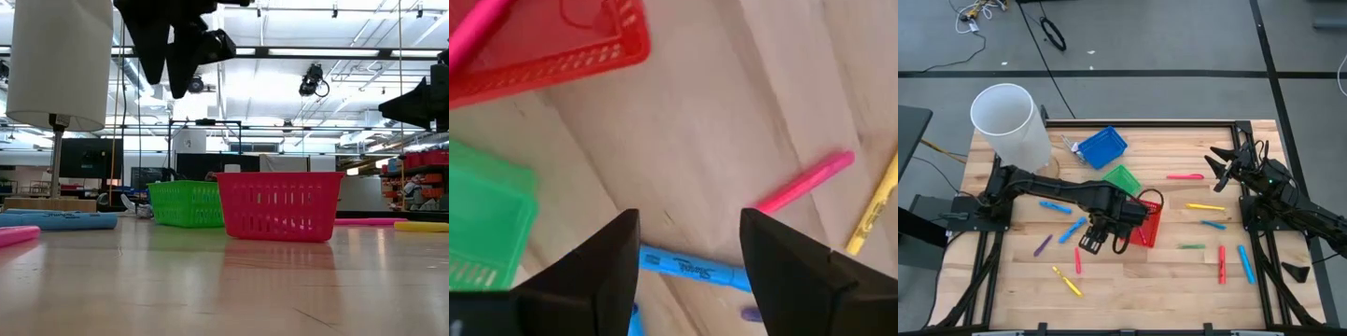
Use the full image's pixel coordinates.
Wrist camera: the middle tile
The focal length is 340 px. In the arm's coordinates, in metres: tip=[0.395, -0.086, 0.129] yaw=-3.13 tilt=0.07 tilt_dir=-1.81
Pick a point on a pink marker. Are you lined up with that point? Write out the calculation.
Pink marker: at (471, 30)
Where the gripper would land: (674, 140)
Error right in the image ≈ -0.118 m
Error up in the image ≈ 0.071 m
Image right, in the arm's axes = (cos(yaw), sin(yaw)) = (cos(-3.13), sin(-3.13)) = (-1.000, -0.012)
Image up, in the arm's axes = (-sin(yaw), cos(yaw)) = (0.012, -1.000)
Move = error right · image right + error up · image up = -0.118 · (-1.000, -0.012) + 0.071 · (0.012, -1.000) = (0.119, -0.070) m
Target = tip + move = (0.395, -0.086) + (0.119, -0.070) = (0.514, -0.156) m
Distance to move = √(0.119² + (-0.070)²) = 0.138 m
Lined up (within 0.02 m)? 0.138 ≥ 0.02, so no
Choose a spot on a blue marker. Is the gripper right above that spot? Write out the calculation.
Blue marker: at (690, 272)
Where the gripper would land: (674, 140)
Error right in the image ≈ 0.013 m
Error up in the image ≈ -0.103 m
Image right, in the arm's axes = (cos(yaw), sin(yaw)) = (cos(-3.13), sin(-3.13)) = (-1.000, -0.012)
Image up, in the arm's axes = (-sin(yaw), cos(yaw)) = (0.012, -1.000)
Move = error right · image right + error up · image up = 0.013 · (-1.000, -0.012) + (-0.103) · (0.012, -1.000) = (-0.014, 0.103) m
Target = tip + move = (0.395, -0.086) + (-0.014, 0.103) = (0.381, 0.017) m
Distance to move = √((-0.014)² + 0.103²) = 0.104 m
Lined up (within 0.02 m)? 0.104 ≥ 0.02, so no
